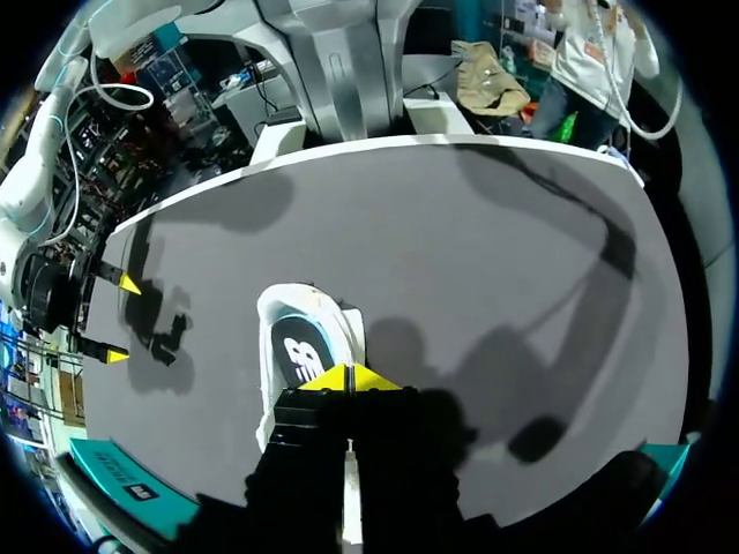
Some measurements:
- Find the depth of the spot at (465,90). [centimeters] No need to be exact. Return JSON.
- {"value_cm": 111}
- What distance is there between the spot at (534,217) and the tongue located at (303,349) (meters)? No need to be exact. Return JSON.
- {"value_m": 0.36}
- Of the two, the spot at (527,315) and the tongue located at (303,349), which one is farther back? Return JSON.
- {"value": "spot at (527,315)"}
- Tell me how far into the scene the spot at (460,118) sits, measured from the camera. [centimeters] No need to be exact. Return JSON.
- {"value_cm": 72}
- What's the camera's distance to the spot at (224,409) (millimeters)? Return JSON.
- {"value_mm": 255}
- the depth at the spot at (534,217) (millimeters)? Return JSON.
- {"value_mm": 294}
